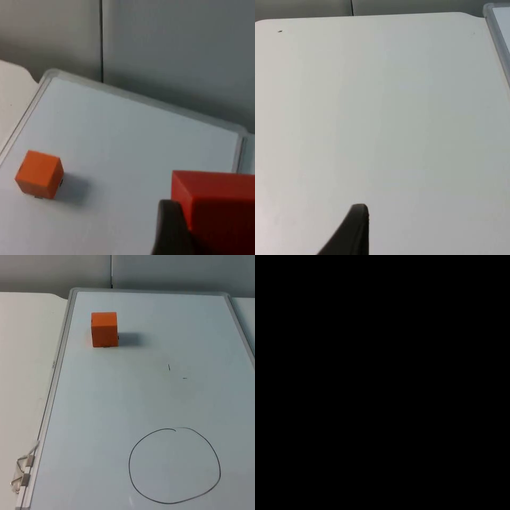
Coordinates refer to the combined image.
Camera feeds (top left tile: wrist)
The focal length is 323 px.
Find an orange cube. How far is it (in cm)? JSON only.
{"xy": [39, 174], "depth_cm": 47.2}
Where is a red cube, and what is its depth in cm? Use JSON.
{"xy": [235, 210], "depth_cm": 9.6}
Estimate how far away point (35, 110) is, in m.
0.59
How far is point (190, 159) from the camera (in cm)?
55.8
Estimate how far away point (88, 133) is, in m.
0.57
